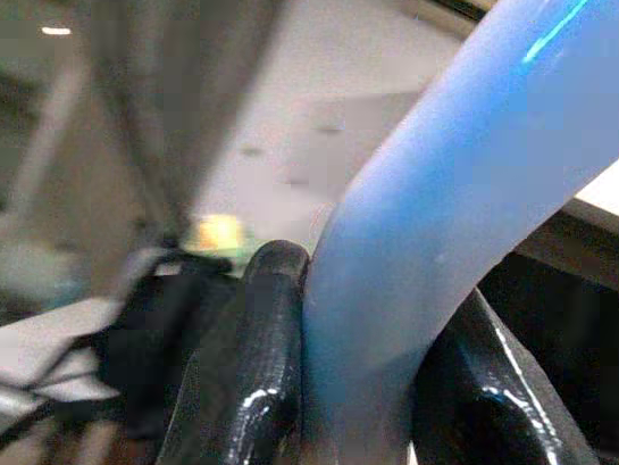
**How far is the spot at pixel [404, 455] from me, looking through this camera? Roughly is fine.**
7 centimeters

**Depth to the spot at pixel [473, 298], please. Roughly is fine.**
7 centimeters

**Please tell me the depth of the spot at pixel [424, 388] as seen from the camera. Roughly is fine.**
7 centimeters

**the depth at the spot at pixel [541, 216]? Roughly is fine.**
6 centimeters

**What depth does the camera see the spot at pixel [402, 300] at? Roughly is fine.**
6 centimeters

